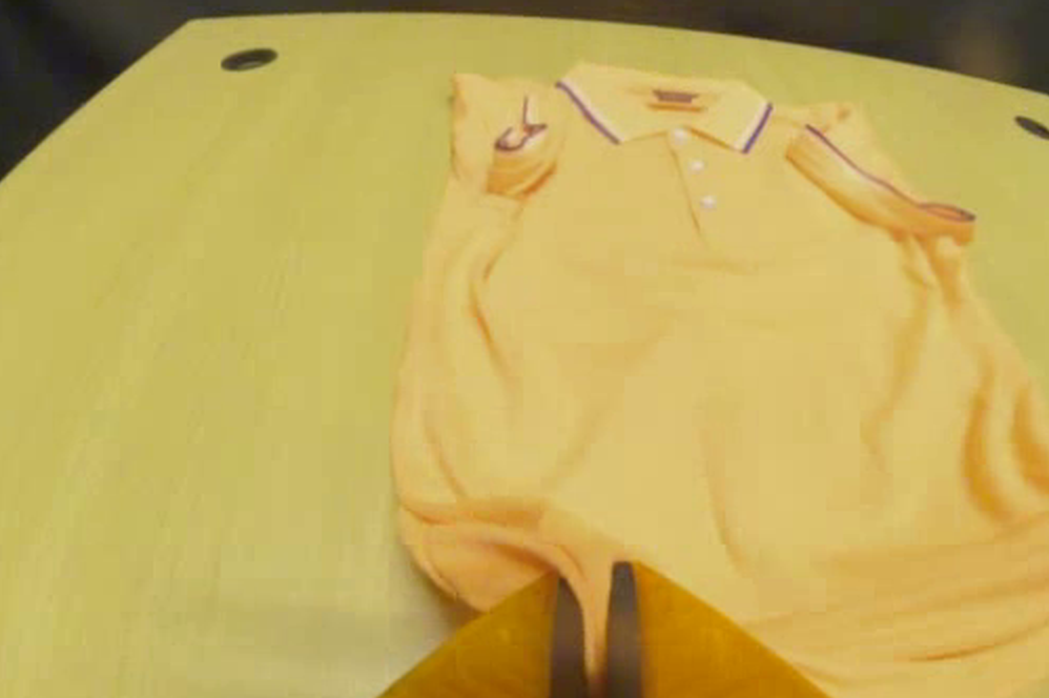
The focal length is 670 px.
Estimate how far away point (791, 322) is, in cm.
35.9
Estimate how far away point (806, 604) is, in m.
0.229
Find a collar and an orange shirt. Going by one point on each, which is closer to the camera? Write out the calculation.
Collar: at (623, 97), depth ~ 55.4 cm
Orange shirt: at (717, 392), depth ~ 31.8 cm
Depths: 31.8 < 55.4
Closer to the camera: orange shirt
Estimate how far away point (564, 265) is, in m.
0.379
